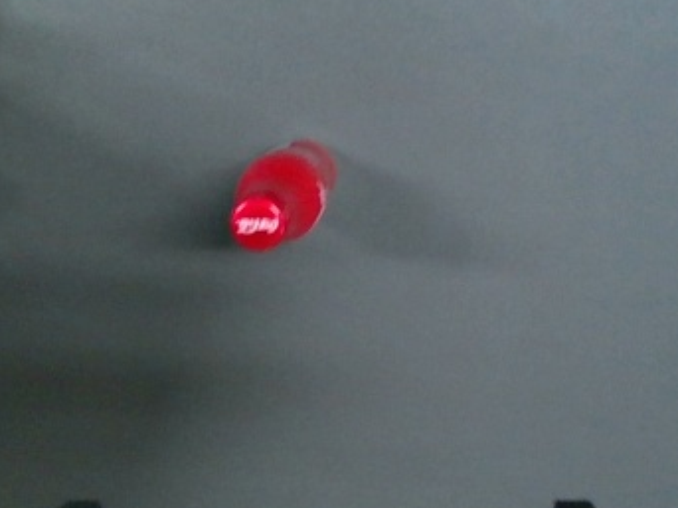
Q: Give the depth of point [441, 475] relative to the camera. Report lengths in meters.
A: 0.615
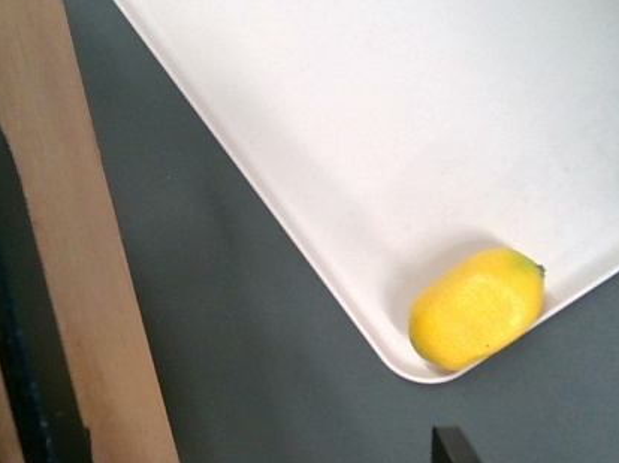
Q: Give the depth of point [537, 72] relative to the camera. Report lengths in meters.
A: 0.344
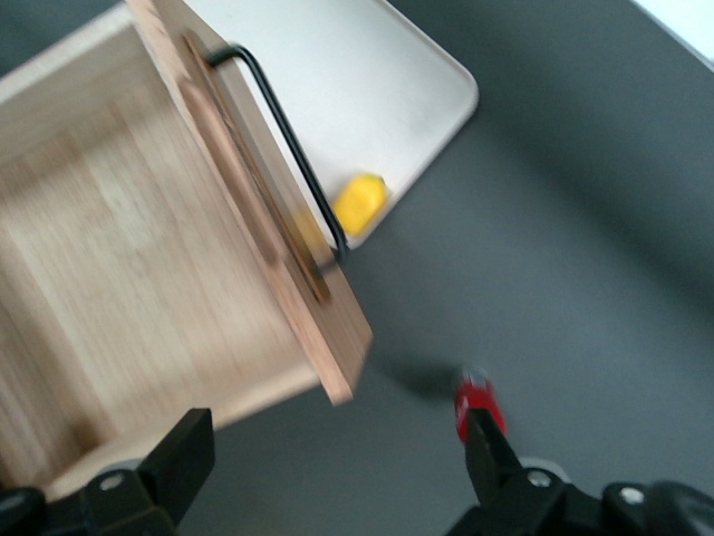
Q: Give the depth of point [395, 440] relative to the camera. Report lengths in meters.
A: 0.601
